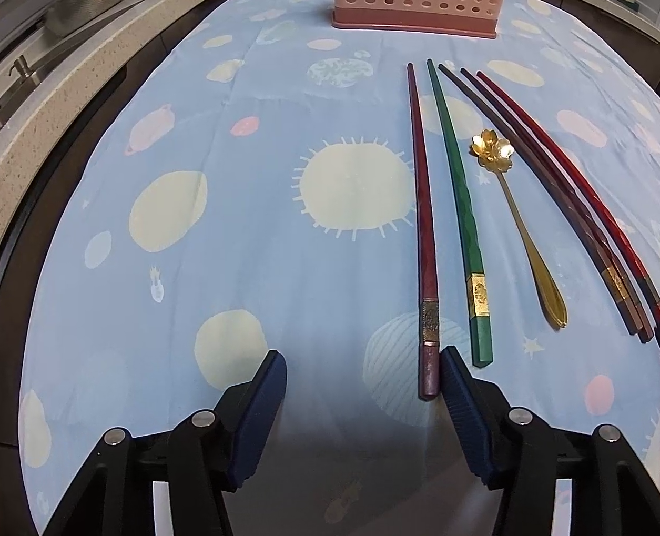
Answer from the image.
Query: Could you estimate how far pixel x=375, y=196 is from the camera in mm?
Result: Approximately 156 millimeters.
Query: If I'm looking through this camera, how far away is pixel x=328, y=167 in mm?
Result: Approximately 168 millimeters.
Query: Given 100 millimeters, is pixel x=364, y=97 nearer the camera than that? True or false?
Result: False.
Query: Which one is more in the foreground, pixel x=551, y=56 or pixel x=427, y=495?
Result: Pixel x=427, y=495.
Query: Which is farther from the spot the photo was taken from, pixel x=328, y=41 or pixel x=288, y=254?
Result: Pixel x=328, y=41.
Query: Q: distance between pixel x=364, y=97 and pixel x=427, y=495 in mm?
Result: Approximately 225 millimeters.
